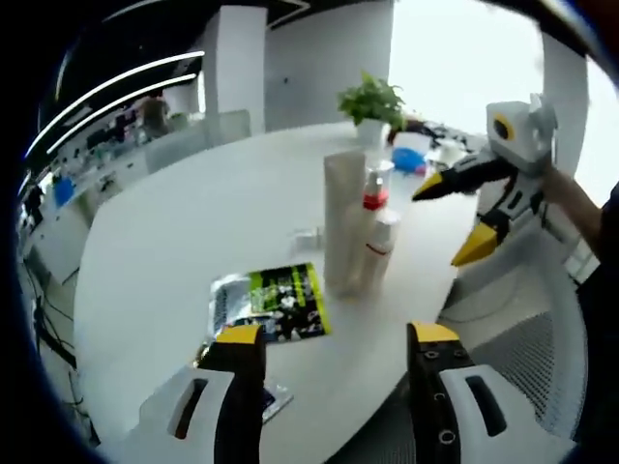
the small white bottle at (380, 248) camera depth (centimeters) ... 22.2
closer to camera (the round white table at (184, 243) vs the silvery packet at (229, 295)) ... silvery packet
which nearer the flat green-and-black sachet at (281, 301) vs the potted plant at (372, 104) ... flat green-and-black sachet
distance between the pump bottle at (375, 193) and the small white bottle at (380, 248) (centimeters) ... 6.1
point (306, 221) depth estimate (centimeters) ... 39.9
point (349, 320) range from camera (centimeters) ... 24.4
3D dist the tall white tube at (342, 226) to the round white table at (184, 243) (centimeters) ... 33.7
